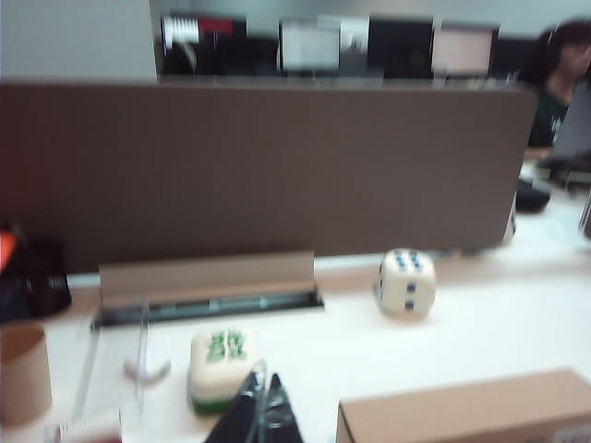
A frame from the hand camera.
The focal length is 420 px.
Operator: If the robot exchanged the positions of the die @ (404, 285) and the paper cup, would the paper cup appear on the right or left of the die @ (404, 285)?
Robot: right
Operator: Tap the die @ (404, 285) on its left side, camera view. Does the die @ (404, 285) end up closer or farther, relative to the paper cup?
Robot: farther
